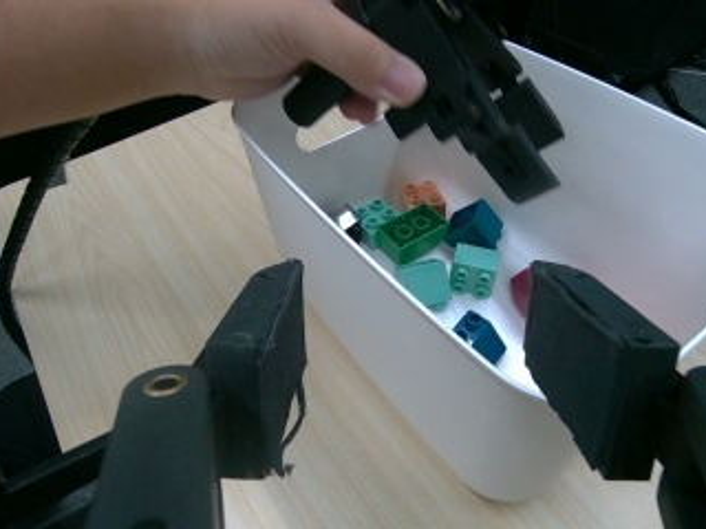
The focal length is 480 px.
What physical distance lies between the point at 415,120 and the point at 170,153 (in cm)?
35.8

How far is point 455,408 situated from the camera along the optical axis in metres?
0.204

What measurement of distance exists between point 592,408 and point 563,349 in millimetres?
12

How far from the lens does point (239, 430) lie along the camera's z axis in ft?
0.236

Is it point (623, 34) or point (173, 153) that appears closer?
point (173, 153)

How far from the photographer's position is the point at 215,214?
43.8 cm

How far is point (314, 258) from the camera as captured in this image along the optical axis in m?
0.270

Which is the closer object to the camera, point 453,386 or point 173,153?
point 453,386

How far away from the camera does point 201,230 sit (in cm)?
42.5

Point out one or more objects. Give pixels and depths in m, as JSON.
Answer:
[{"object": "bin wall", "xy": [437, 375], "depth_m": 0.201}]

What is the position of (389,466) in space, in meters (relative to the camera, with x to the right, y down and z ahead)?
(0.022, 0.119, 0.282)

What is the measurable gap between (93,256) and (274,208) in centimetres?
21.7

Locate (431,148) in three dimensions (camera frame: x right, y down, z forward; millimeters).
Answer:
(66, -96, 397)

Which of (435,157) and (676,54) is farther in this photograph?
(676,54)

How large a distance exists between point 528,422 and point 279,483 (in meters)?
0.170

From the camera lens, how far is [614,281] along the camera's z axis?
315 millimetres

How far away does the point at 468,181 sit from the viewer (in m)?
0.393

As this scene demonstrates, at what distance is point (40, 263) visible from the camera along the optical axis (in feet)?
1.361
